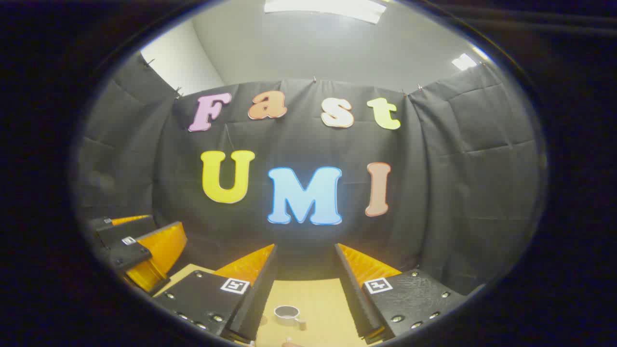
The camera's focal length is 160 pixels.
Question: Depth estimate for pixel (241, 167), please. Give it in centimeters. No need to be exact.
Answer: 75 centimeters

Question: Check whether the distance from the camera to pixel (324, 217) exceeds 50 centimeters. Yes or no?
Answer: Yes

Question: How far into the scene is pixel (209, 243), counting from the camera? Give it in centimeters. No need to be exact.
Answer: 64 centimeters

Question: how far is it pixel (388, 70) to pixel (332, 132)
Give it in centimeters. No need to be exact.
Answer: 206 centimeters

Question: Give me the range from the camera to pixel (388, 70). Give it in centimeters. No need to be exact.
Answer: 160 centimeters

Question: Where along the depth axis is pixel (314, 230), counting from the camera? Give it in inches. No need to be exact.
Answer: 27 inches

